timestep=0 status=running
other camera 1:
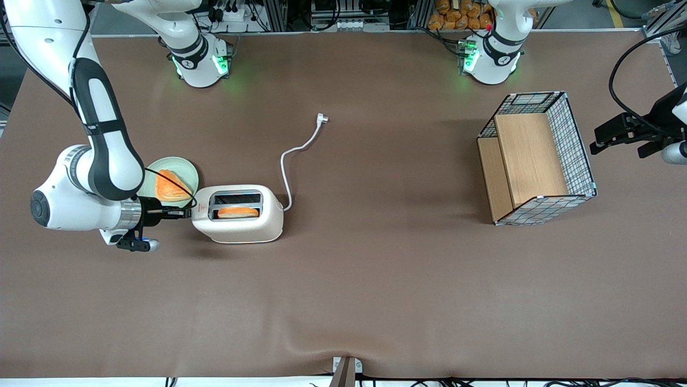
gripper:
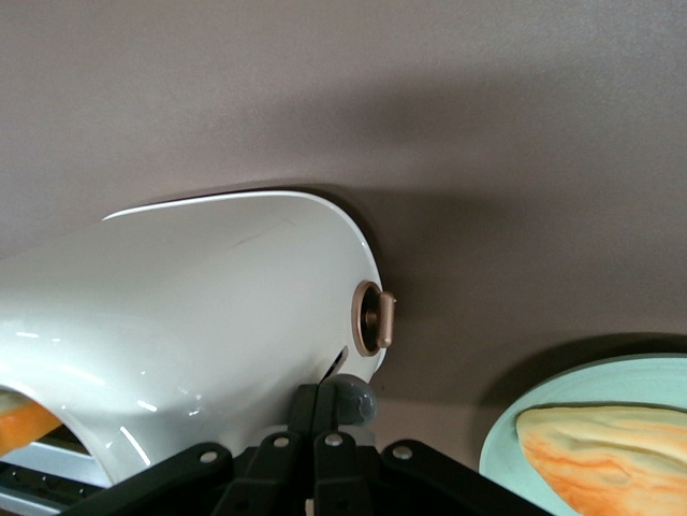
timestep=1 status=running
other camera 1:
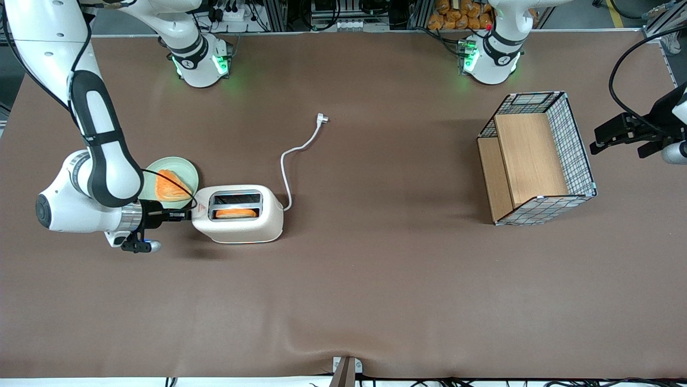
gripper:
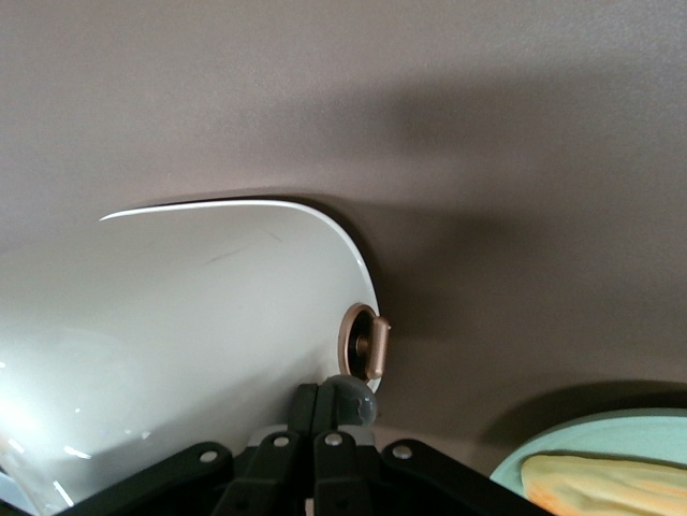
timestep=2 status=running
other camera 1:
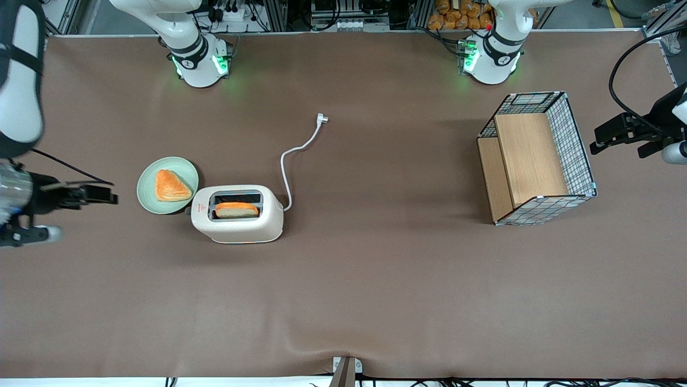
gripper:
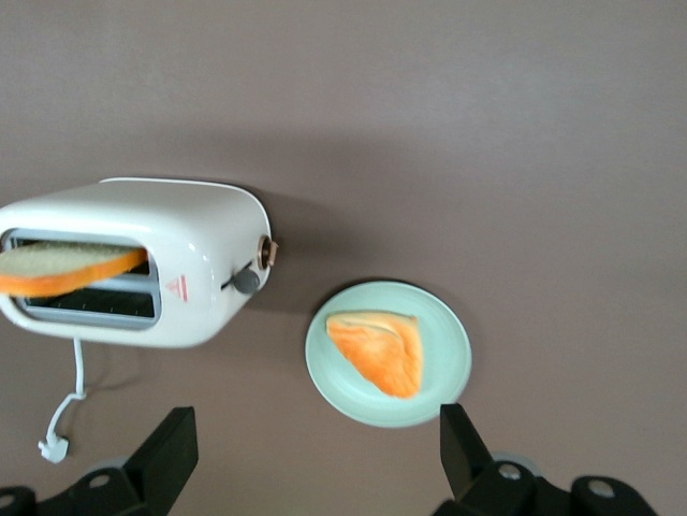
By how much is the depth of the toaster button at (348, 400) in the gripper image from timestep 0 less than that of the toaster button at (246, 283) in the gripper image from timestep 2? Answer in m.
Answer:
0.218
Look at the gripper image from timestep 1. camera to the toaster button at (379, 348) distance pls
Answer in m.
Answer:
0.192
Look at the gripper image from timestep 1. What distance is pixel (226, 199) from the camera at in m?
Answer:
0.256
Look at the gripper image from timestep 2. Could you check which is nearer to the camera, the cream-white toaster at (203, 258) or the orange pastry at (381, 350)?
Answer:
cream-white toaster
